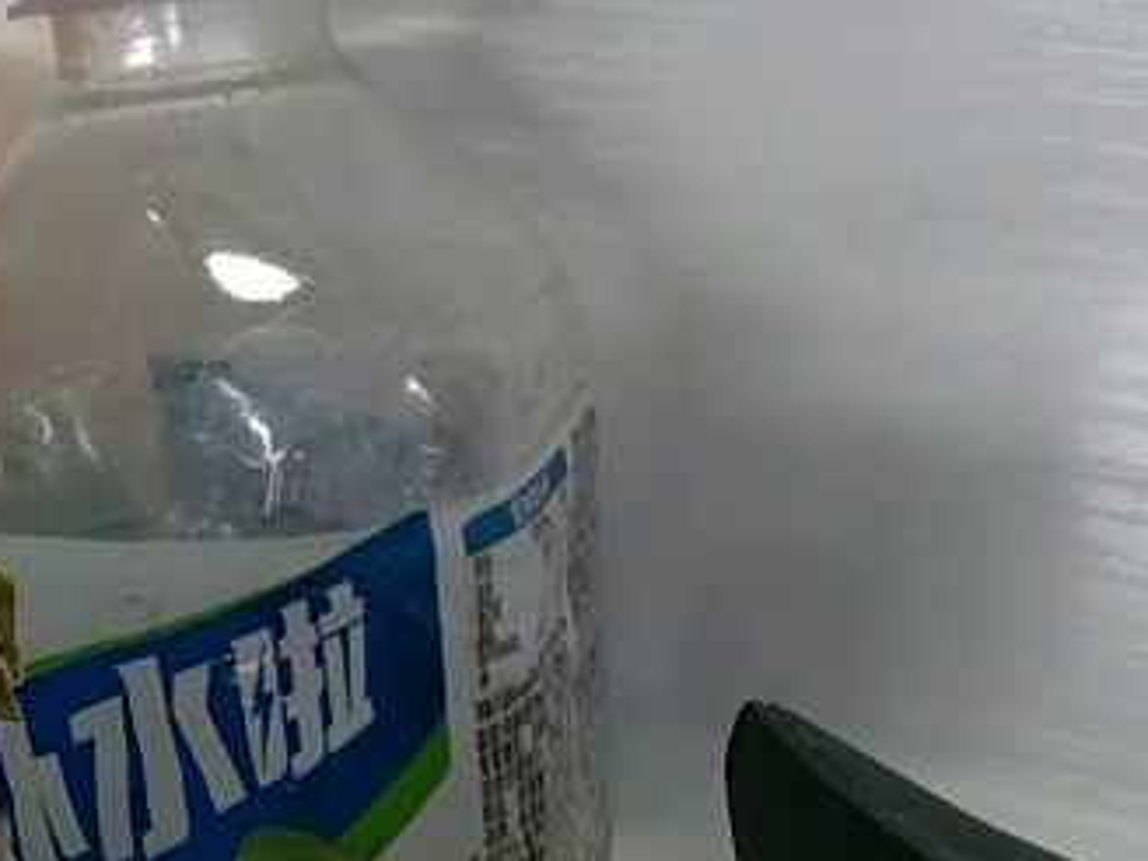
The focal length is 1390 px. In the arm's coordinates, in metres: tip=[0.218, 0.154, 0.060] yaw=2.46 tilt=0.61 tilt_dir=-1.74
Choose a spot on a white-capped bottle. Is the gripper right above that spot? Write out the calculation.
White-capped bottle: pixel (250, 425)
Where the gripper would land: (329, 745)
Offset right in the image ≈ 0.003 m
Offset up in the image ≈ 0.041 m
Image right, in the arm's axes = (cos(yaw), sin(yaw)) = (cos(2.46), sin(2.46)) = (-0.777, 0.630)
Image up, in the arm's axes = (-sin(yaw), cos(yaw)) = (-0.630, -0.777)
Move = offset right × image right + offset up × image up = 0.003 × (-0.777, 0.630) + 0.041 × (-0.630, -0.777) = (-0.028, -0.030) m
Target = tip + move = (0.218, 0.154) + (-0.028, -0.030) = (0.190, 0.124) m
Length of the move = √((-0.028)² + (-0.030)²) = 0.041 m
Lined up (within 0.02 m)? 0.041 ≥ 0.02, so no
